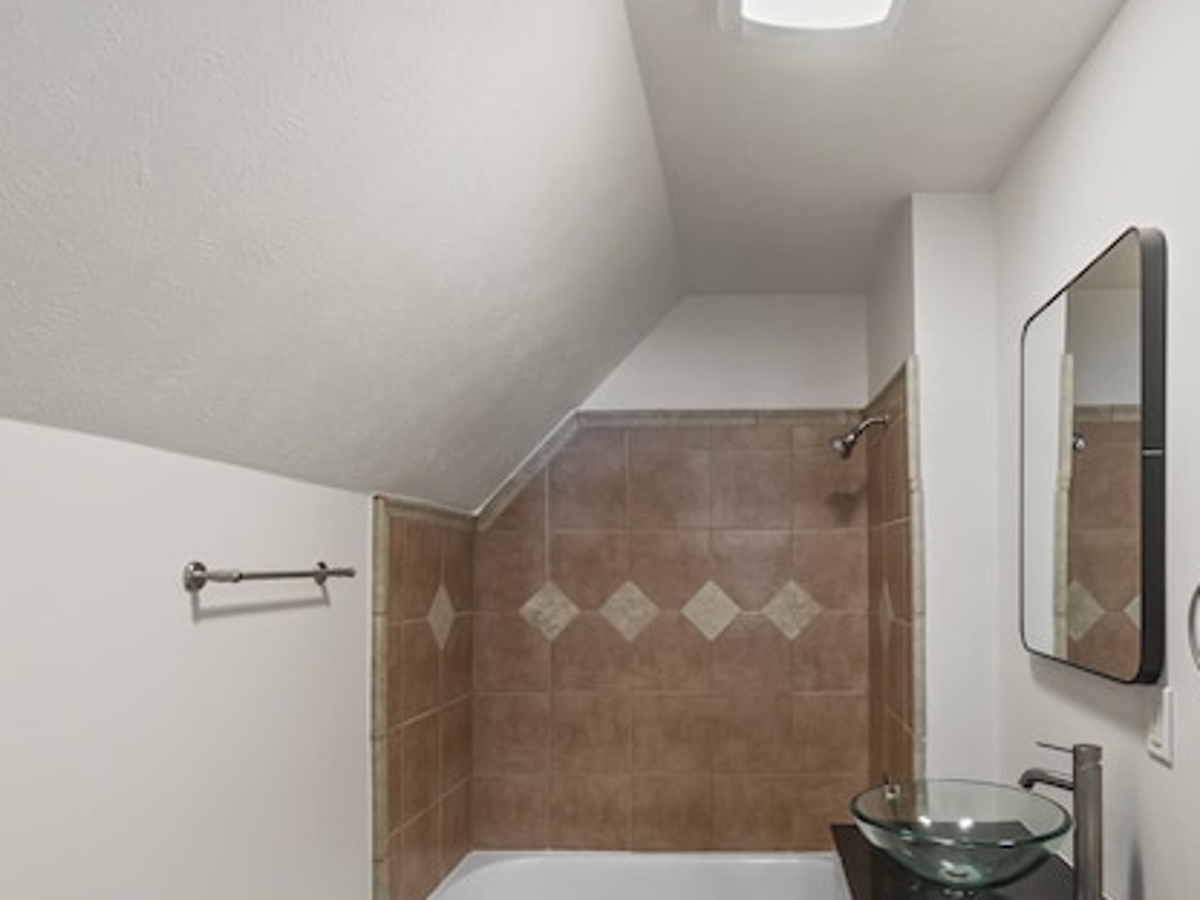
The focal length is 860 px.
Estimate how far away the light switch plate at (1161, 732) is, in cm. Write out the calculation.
Edges: (1163, 685), (1163, 766)
Real size ≈ 14.0 cm
Size in pixels = 766 − 685 = 81 px
Distance = focal length × real size ÷ size in pixels = 860 × 14.0 ÷ 81 = 148.6 cm
